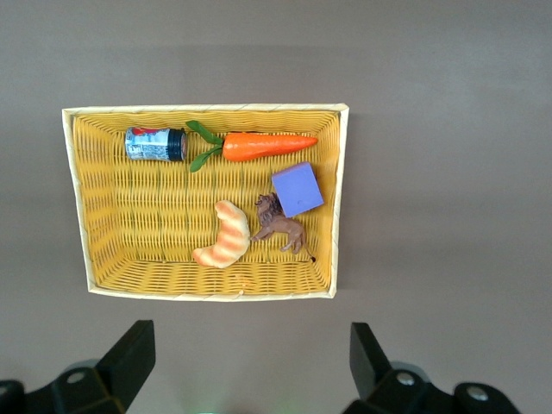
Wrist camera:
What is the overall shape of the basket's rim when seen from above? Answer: Roughly rectangular
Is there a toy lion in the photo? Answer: Yes, there is
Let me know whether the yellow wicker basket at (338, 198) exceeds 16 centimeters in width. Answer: Yes.
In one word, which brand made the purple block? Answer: Can't tell
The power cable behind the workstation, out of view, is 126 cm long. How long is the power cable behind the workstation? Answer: The power cable is 126 cm long.
